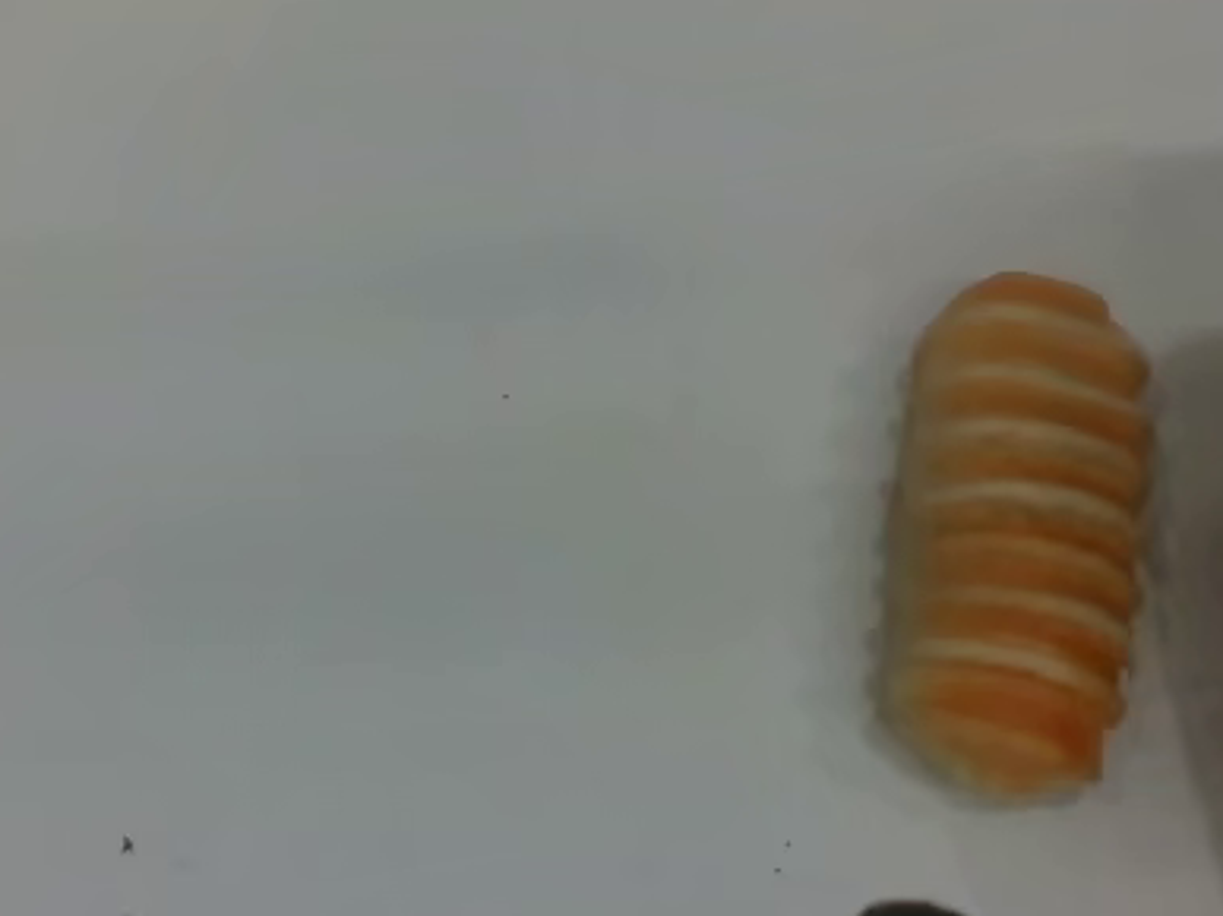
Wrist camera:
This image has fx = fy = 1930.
Operator: Confirm or deny: the whole bread seen at (1022, 538) is wider than 4 inches.
Robot: No.
Operator: From the camera, how far is the whole bread seen at (1022, 538) (inches)? A rough figure will do. Don't use digits.
Robot: Nineteen inches.
